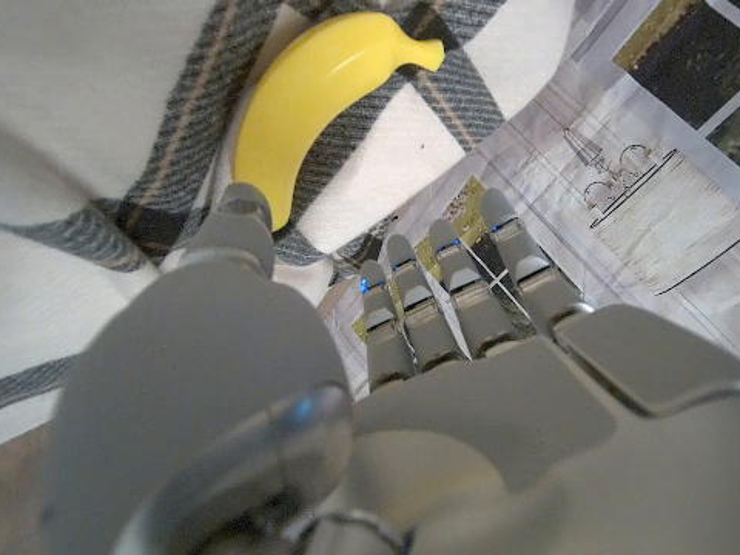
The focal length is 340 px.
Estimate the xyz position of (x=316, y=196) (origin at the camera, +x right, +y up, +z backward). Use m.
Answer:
(-0.036, 0.052, -0.249)

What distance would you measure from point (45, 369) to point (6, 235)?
0.438 ft

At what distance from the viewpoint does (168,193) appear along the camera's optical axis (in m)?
0.218

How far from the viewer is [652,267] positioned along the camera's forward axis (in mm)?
376

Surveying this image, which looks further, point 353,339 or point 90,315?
point 353,339

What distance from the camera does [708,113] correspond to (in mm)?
329

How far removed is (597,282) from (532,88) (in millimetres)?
265

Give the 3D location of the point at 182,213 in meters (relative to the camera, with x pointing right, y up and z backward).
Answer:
(-0.120, 0.038, -0.238)

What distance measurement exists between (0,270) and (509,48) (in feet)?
1.035

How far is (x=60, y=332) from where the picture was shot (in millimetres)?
256

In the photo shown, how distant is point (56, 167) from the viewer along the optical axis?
0.163 m

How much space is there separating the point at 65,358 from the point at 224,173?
182mm

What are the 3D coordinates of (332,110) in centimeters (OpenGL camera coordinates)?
(-1.9, 8.4, -19.2)

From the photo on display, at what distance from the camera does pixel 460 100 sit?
0.249 metres

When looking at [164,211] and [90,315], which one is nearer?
[164,211]

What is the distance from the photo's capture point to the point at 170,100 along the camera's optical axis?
18.0 centimetres

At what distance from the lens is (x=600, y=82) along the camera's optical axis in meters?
0.383

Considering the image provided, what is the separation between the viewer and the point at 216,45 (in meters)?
0.173

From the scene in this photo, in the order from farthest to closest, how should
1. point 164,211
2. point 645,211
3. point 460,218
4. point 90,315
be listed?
point 460,218 → point 645,211 → point 90,315 → point 164,211

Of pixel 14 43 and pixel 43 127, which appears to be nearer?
pixel 14 43

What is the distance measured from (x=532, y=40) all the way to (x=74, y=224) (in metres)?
0.282

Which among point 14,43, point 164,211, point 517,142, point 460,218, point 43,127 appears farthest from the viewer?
point 460,218

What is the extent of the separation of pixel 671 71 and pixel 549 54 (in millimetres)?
226
